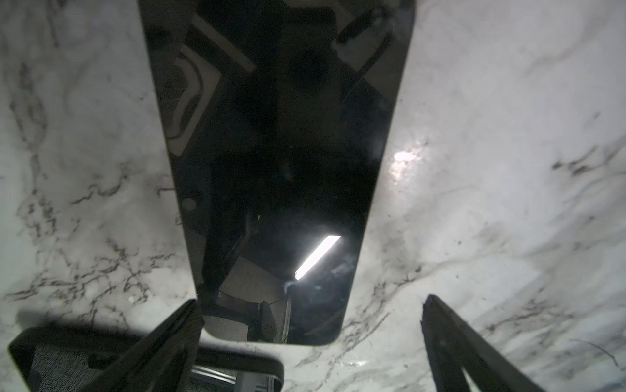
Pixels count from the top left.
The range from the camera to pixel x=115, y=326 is 120mm.
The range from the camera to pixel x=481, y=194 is 89mm.
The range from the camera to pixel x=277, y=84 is 70mm.
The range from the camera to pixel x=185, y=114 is 74mm.
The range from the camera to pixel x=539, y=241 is 99mm.
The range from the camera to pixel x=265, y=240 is 94mm.
